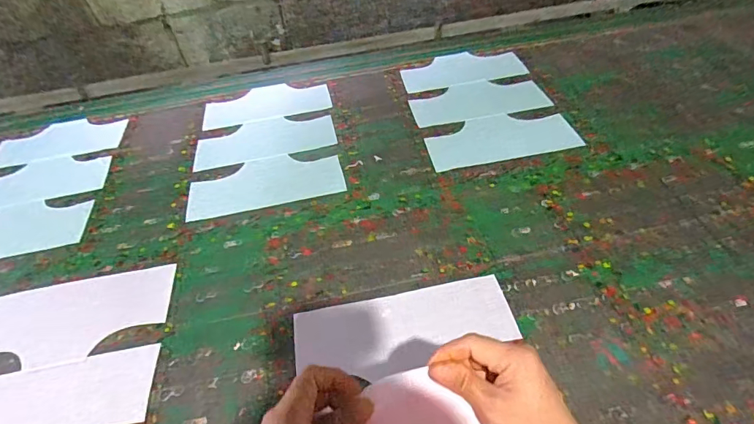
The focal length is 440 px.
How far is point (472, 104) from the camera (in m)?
1.019
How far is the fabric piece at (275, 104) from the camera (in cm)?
109.2
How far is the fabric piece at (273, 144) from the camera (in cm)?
98.8
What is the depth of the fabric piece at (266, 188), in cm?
89.3
